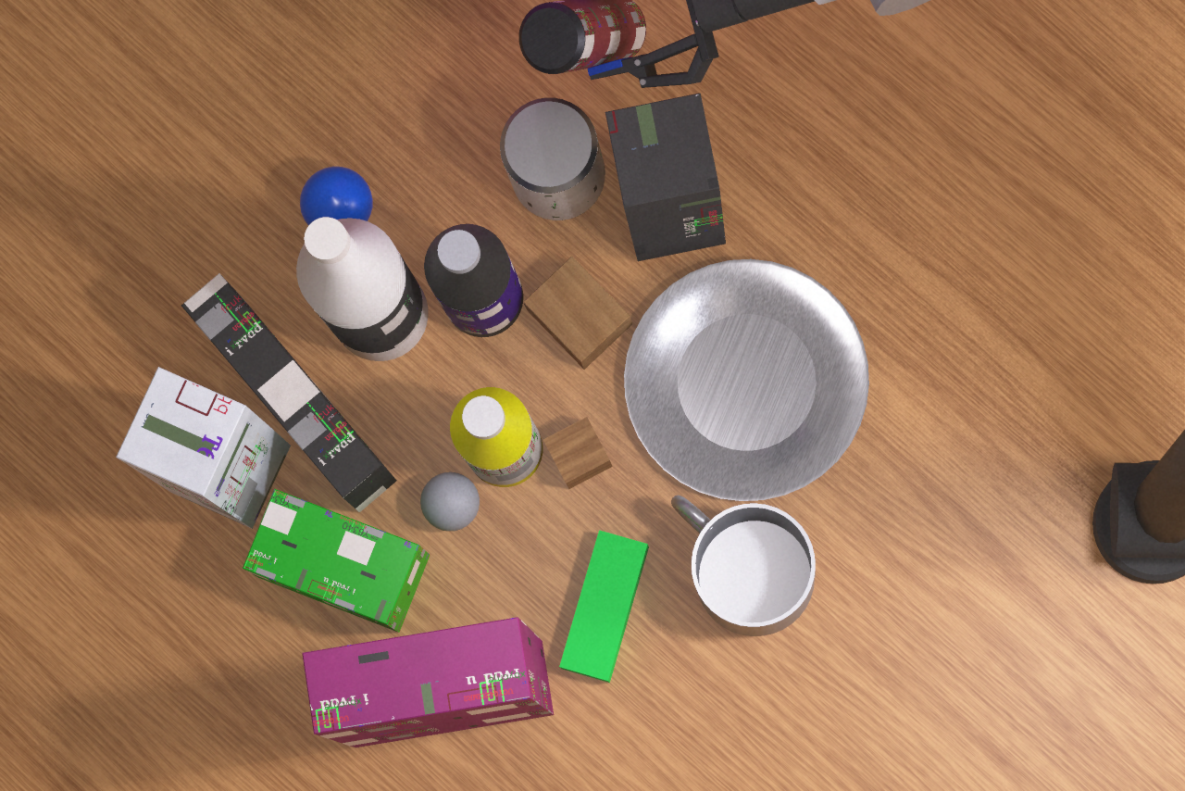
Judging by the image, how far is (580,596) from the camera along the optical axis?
2515 mm

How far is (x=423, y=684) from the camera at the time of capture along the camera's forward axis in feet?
7.592

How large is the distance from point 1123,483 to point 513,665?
0.469 m

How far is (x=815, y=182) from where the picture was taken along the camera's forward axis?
8.454 ft

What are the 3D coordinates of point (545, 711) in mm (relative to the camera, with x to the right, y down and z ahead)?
(-35, 238, 2474)

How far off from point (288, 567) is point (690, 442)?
32.5 cm

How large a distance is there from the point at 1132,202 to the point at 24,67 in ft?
2.901

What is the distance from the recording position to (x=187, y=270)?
2.598 m

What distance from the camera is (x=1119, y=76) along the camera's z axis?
257.4cm

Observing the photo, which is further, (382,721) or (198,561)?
(198,561)

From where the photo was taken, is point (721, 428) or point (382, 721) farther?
point (721, 428)

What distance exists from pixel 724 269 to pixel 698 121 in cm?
20.5

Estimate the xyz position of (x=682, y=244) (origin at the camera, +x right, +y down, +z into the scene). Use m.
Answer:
(0.070, -0.116, 2.545)

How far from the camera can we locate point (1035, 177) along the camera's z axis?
256.7 centimetres

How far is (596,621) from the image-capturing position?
8.240 ft

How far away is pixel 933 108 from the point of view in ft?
8.464

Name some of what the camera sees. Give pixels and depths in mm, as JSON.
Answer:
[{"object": "ball", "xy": [450, 501], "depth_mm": 2511}]
